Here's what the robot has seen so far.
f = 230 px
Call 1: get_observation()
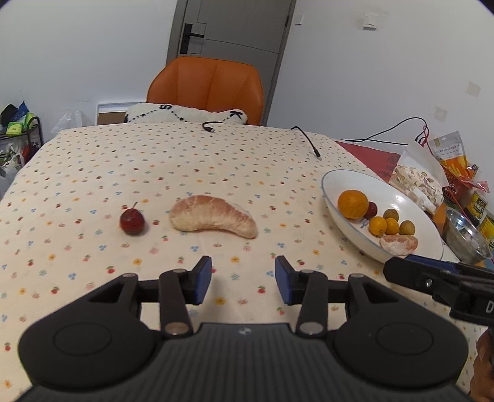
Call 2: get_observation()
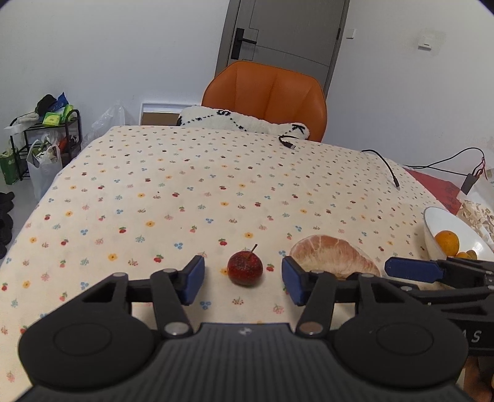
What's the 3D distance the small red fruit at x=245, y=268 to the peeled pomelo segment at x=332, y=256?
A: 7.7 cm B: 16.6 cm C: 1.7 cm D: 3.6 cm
A
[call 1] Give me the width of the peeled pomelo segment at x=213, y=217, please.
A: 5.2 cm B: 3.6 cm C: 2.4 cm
B
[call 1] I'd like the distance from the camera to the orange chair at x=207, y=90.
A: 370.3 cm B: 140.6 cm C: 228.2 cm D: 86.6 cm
D
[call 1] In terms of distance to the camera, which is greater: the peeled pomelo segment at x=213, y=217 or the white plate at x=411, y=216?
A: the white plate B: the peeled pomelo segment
A
